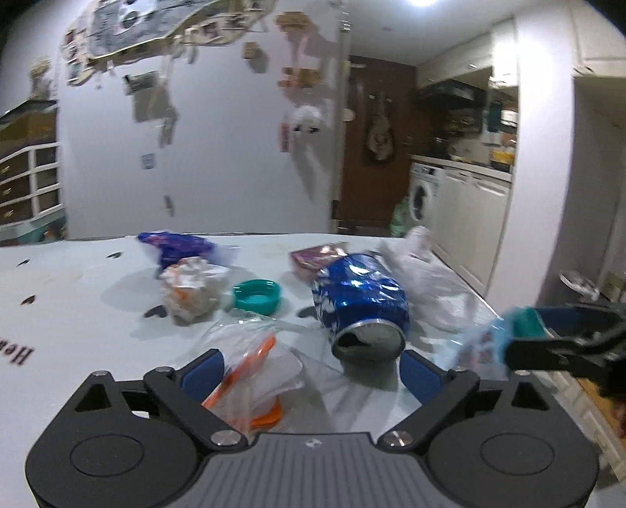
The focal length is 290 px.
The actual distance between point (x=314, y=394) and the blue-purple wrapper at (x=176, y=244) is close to 9.6 inches.
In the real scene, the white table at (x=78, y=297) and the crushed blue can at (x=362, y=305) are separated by 13.6 inches, point to point.
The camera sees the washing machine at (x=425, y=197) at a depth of 96.7 inches.
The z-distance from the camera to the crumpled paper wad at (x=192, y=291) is 10.5 inches.
